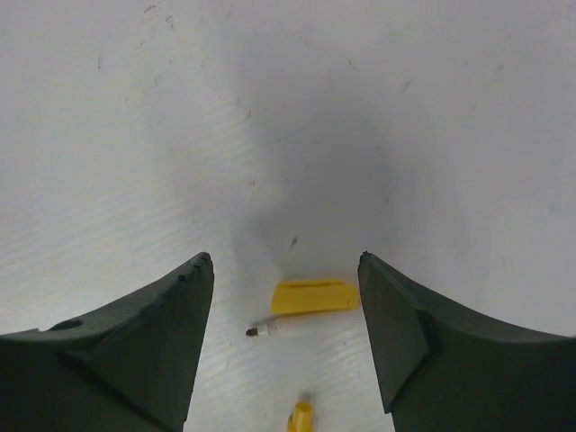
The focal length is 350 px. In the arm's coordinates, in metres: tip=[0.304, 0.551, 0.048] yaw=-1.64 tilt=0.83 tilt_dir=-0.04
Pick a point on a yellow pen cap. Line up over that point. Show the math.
Yellow pen cap: pixel (314, 295)
Going straight down, the gripper lands at: (288, 252)
Gap right in the image ≈ 0.012 m
Gap up in the image ≈ -0.020 m
Image right, in the arm's axes = (cos(yaw), sin(yaw)) = (cos(-1.64), sin(-1.64)) = (-0.069, -0.998)
Image up, in the arm's axes = (-sin(yaw), cos(yaw)) = (0.998, -0.069)
Move = gap right × image right + gap up × image up = 0.012 × (-0.069, -0.998) + (-0.020) × (0.998, -0.069) = (-0.021, -0.011) m
Target = tip + move = (0.304, 0.551) + (-0.021, -0.011) = (0.283, 0.540) m
Distance to move = √((-0.021)² + (-0.011)²) = 0.024 m
Lined up already (within 0.02 m)? 0.024 ≥ 0.02, so no
